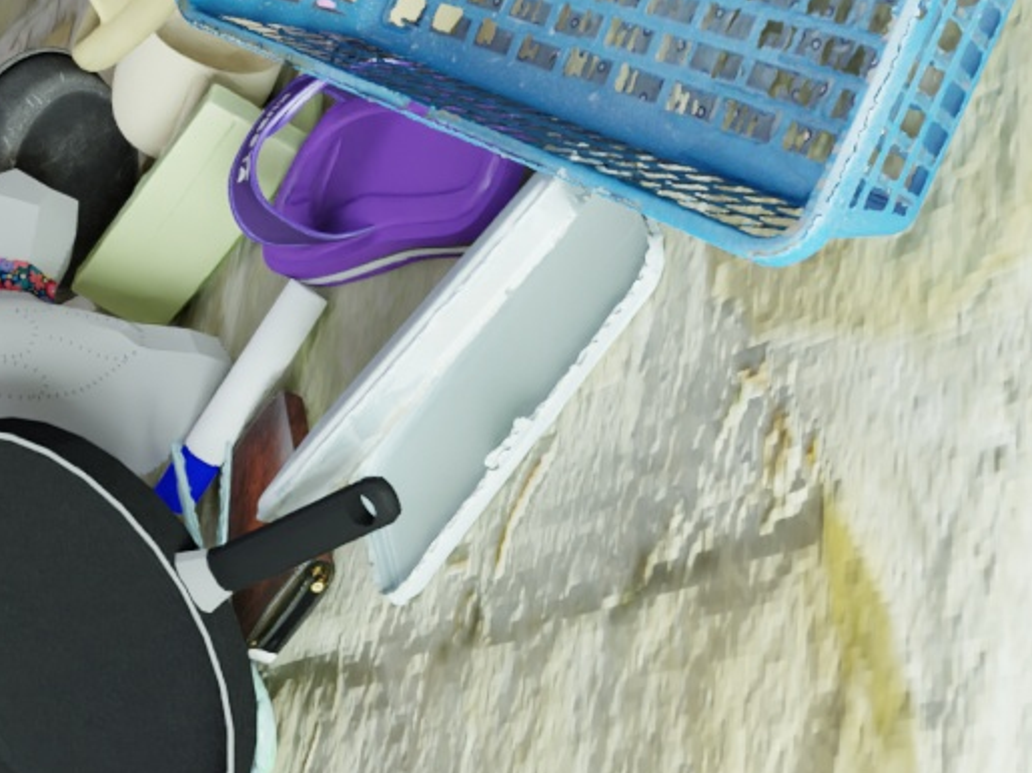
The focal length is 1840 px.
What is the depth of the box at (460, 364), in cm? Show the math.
Edges: (653, 224), (375, 583)
Real span ≈ 19.0 cm
Apparent span = sqrt((653 - 375)^2 + (583 - 224)^2) = 454 px
Depth = focal length * real span / apparent span = 1840 * 19.0 / 454 = 77.0 cm
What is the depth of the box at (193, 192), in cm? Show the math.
Edges: (303, 98), (147, 324)
Real span ≈ 16.5 cm
Apparent span = sqrt((303 - 147)^2 + (324 - 98)^2) = 275 px
Depth = focal length * real span / apparent span = 1840 * 16.5 / 275 = 110.4 cm
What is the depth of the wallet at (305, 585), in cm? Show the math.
Edges: (264, 403), (290, 640)
Real span ≈ 11.7 cm
Apparent span = sqrt((290 - 264)^2 + (640 - 403)^2) = 238 px
Depth = focal length * real span / apparent span = 1840 * 11.7 / 238 = 90.5 cm
